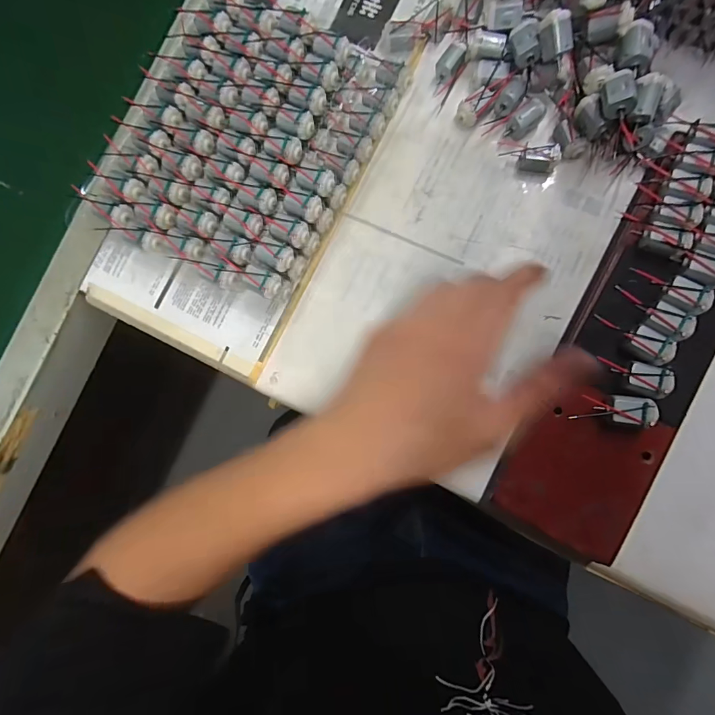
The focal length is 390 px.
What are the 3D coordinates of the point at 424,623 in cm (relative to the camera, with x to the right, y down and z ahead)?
(6.2, 24.7, 36.7)

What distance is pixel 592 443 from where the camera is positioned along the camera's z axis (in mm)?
263

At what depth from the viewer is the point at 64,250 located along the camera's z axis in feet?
1.164

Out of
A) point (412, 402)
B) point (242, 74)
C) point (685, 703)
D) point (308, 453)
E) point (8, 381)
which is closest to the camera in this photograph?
point (412, 402)

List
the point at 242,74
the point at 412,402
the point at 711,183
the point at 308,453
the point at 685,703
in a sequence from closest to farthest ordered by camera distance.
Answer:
the point at 412,402
the point at 308,453
the point at 711,183
the point at 242,74
the point at 685,703

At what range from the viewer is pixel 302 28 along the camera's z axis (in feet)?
1.030

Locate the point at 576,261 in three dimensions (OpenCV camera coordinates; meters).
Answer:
(0.168, -0.074, 0.303)

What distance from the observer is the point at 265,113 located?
0.313 m

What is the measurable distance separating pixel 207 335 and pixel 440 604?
32.7cm

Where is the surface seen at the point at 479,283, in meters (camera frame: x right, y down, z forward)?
(0.069, -0.042, 0.223)

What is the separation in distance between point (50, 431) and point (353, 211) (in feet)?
1.198

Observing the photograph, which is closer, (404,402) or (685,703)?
(404,402)

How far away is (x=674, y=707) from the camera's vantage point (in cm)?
92.6

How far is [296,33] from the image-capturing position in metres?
0.315

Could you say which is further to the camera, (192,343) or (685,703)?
(685,703)

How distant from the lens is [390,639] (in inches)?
14.29

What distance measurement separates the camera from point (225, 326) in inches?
13.04

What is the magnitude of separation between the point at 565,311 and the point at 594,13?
20.8cm

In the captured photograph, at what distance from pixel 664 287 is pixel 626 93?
131 millimetres

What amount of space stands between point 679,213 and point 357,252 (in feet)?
0.728

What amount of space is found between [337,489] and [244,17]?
37.2cm

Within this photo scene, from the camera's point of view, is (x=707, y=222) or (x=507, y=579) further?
(x=507, y=579)

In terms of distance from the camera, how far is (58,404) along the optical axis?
38.7cm
